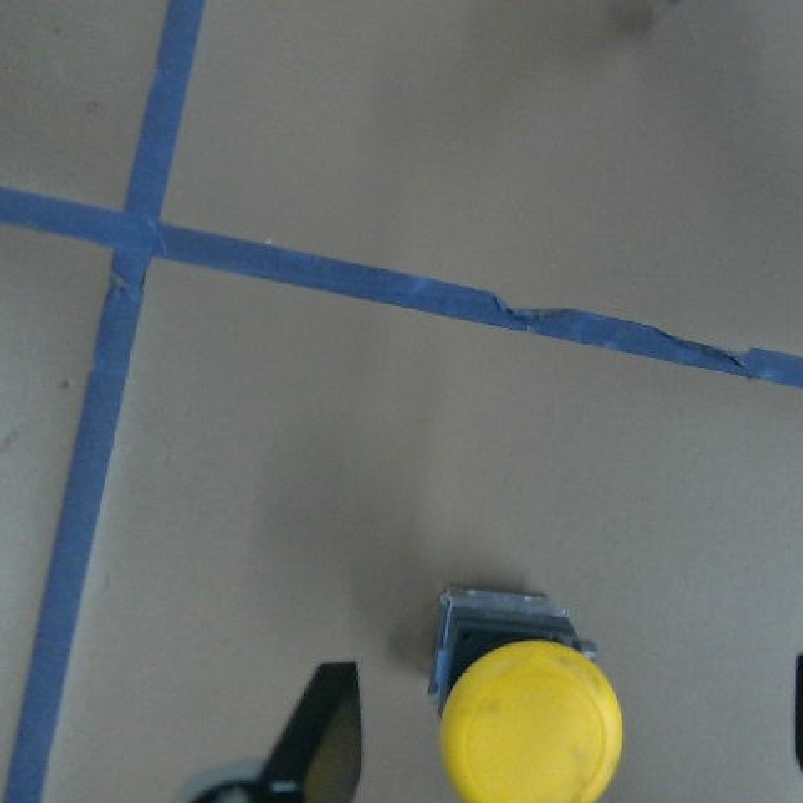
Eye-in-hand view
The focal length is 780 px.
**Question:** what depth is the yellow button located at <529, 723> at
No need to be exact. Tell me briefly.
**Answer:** 16 cm from the camera.

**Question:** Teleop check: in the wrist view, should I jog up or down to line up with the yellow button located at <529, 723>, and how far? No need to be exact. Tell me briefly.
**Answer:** Estimate: 1 cm down.

